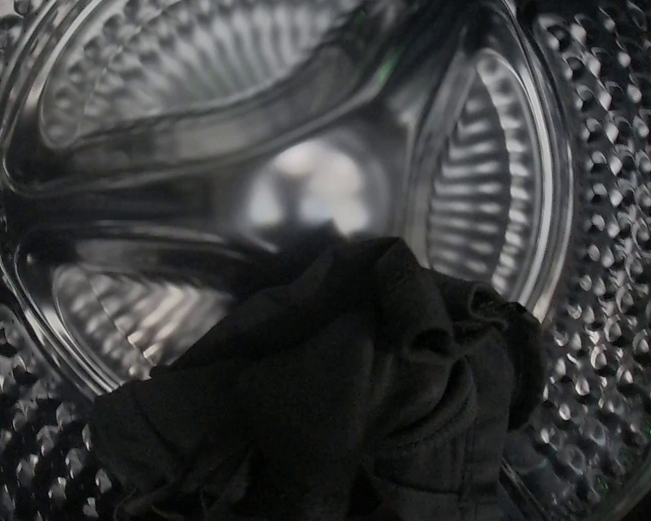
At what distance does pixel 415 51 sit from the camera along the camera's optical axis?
0.456 ft

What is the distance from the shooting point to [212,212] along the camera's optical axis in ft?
0.472

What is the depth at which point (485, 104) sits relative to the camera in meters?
0.185

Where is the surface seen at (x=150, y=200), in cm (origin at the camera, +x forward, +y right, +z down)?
(13.4, -10.4, -3.8)

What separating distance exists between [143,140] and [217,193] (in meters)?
0.058

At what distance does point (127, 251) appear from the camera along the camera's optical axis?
0.465 ft

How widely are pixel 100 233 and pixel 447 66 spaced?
0.853ft

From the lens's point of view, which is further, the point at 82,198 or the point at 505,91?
the point at 505,91

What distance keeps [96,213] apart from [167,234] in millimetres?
54

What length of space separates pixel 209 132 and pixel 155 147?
0.034m

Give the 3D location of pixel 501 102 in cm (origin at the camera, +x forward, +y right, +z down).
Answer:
(19.1, 15.8, -14.0)

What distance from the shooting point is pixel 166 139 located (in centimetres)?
12.8

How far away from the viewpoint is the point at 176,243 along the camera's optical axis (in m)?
0.145

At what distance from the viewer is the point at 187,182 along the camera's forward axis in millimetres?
136

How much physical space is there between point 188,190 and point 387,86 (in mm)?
134

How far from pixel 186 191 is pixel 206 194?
1.2 cm

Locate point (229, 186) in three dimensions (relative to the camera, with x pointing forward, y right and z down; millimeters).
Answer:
(143, -55, -44)

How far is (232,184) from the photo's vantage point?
14.3 centimetres

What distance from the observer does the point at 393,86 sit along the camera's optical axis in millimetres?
143
